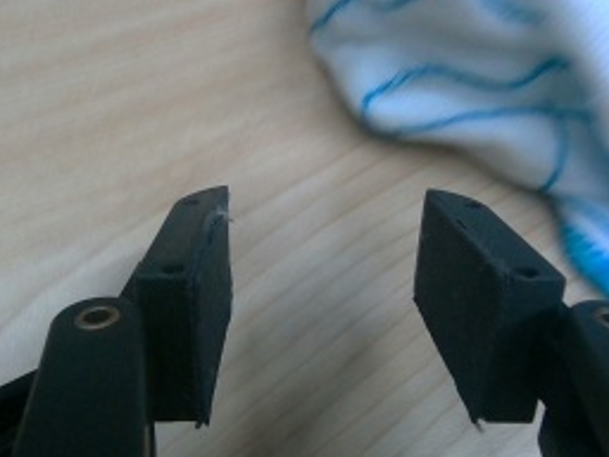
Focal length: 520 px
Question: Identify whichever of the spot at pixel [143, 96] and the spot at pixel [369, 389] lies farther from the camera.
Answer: the spot at pixel [143, 96]

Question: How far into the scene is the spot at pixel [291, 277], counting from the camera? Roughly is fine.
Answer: 13 centimeters

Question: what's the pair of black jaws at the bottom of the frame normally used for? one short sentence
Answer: They are used to grip and pick up objects.

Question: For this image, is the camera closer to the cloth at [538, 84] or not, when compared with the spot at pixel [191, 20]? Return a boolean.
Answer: true

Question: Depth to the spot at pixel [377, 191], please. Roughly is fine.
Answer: 14 centimeters

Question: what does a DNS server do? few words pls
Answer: Translates domain names to IP addresses

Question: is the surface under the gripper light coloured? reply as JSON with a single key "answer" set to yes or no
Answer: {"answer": "yes"}

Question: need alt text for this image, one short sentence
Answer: An open gripper over a wooden surface with a white and blue cloth nearby.

